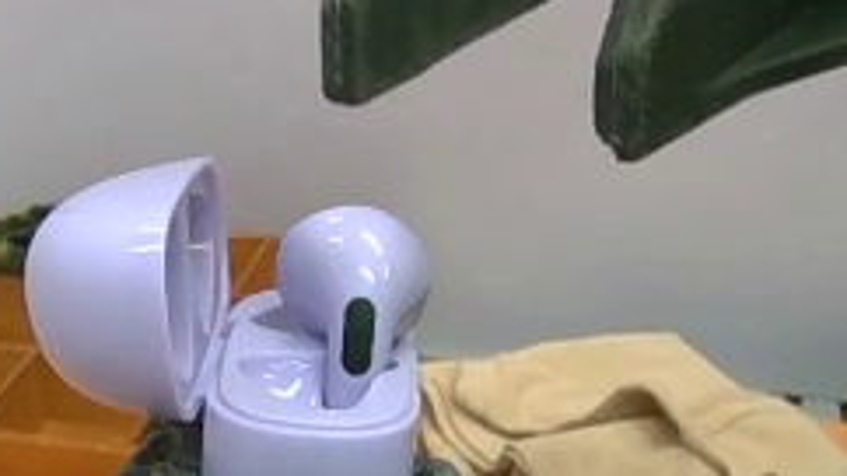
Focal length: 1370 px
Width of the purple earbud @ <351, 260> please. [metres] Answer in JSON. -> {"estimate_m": 0.014}
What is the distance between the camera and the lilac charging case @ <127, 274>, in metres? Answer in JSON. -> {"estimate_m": 0.124}
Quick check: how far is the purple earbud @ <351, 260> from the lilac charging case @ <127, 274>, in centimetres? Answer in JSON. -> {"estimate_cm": 2.2}
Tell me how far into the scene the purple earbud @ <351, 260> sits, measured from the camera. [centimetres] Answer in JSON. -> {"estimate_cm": 13.2}
